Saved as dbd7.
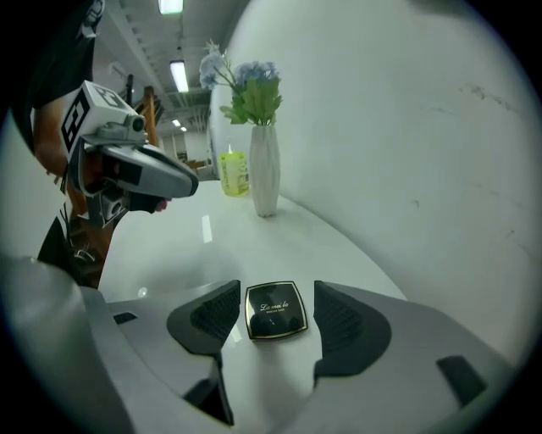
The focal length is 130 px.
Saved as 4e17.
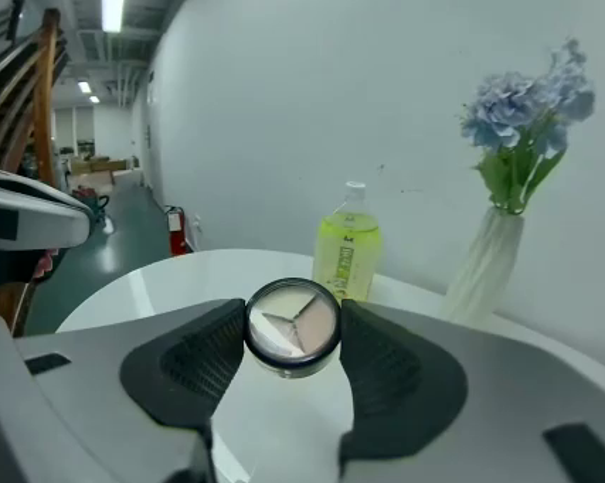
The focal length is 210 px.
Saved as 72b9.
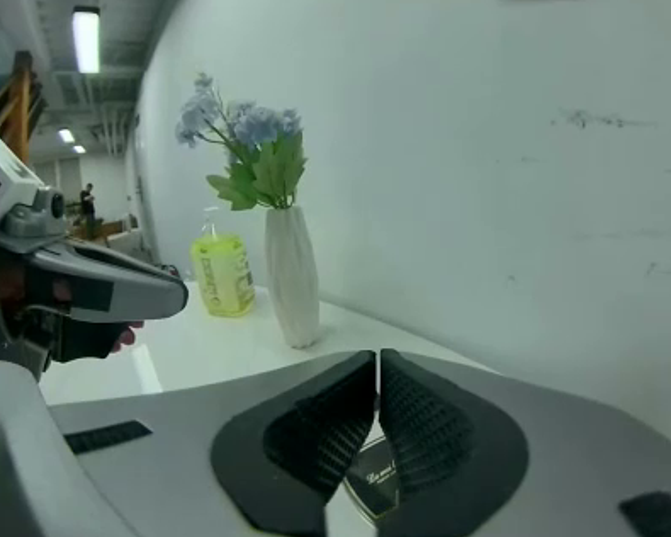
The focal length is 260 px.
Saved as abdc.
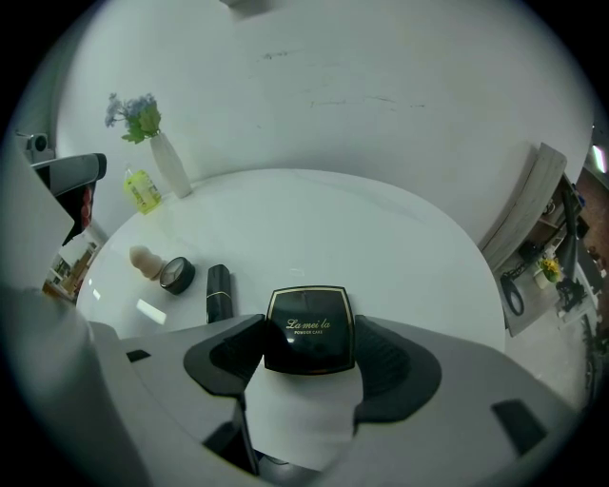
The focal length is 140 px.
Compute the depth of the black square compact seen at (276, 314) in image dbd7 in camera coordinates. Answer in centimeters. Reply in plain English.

As far as I can tell, the black square compact seen at (276, 314) in image dbd7 is 12.3 cm from the camera.

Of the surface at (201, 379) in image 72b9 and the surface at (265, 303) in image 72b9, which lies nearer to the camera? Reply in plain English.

Comparing how far the surface at (201, 379) in image 72b9 and the surface at (265, 303) in image 72b9 are from the camera, the nearer is the surface at (201, 379) in image 72b9.

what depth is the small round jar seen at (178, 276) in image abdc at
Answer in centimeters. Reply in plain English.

In camera coordinates, the small round jar seen at (178, 276) in image abdc has a depth of 13.7 cm.

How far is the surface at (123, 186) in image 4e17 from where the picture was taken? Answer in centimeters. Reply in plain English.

From where the picture was taken, the surface at (123, 186) in image 4e17 is about 359.4 cm away.

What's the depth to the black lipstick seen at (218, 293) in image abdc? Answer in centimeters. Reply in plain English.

Looking through the camera, the black lipstick seen at (218, 293) in image abdc is about 11.8 cm away.

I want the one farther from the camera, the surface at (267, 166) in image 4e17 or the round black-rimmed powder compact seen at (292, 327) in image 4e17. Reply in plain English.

Of the two, the surface at (267, 166) in image 4e17 and the round black-rimmed powder compact seen at (292, 327) in image 4e17, the farther is the surface at (267, 166) in image 4e17.

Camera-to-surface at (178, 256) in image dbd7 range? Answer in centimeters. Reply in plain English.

The surface at (178, 256) in image dbd7 is at a depth of 20.8 cm.

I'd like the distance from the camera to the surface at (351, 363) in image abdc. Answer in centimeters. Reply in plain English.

The range from the camera to the surface at (351, 363) in image abdc is 9.1 cm.

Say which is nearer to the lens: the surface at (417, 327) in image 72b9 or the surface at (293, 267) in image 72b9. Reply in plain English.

Checking the surface at (417, 327) in image 72b9 against the surface at (293, 267) in image 72b9, the one with less depth is the surface at (293, 267) in image 72b9.

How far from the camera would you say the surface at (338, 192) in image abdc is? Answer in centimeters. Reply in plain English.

The camera sees the surface at (338, 192) in image abdc at a depth of 26.2 cm.

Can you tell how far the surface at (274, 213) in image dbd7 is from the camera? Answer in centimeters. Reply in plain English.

The surface at (274, 213) in image dbd7 appears at a camera distance of 34.2 cm.

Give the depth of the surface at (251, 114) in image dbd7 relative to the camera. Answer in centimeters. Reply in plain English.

The surface at (251, 114) in image dbd7 sits 20.8 cm from the camera.

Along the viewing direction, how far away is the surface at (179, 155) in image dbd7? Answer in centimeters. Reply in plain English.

From the lens, the surface at (179, 155) in image dbd7 is about 392.8 cm away.

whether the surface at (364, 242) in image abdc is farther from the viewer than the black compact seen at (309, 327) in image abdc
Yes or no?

yes

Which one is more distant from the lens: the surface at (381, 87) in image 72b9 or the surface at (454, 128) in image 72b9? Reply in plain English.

Of the surface at (381, 87) in image 72b9 and the surface at (454, 128) in image 72b9, the one with the larger depth is the surface at (381, 87) in image 72b9.

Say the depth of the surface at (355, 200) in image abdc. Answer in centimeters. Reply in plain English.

As far as I can tell, the surface at (355, 200) in image abdc is 23.9 cm from the camera.

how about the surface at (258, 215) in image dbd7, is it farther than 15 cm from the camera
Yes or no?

yes

